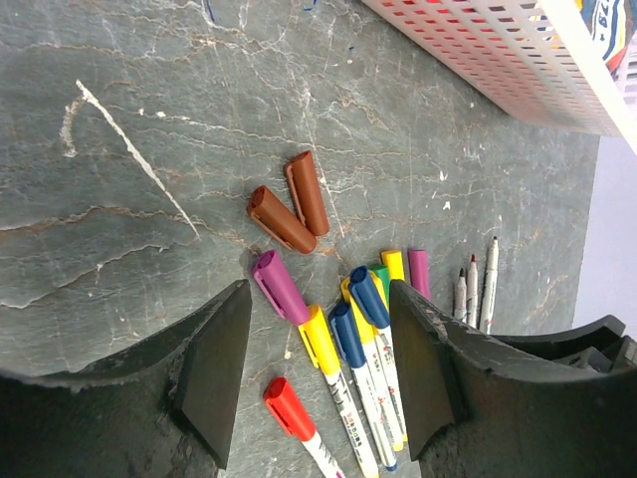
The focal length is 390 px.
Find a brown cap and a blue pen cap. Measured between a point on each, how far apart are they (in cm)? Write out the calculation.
Brown cap: at (266, 209), depth ≈ 17.0 cm
Blue pen cap: at (363, 291), depth ≈ 20.7 cm
Offset in the image plane ≈ 6.2 cm
Depth offset = 20.7 − 17.0 = 3.7 cm
Straight-line distance = √(offset in the image plane² + depth offset²) = √(6.2² + 3.7²) = 7.2 cm
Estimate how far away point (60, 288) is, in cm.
12.7
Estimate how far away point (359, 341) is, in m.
0.23
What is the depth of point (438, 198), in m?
0.29
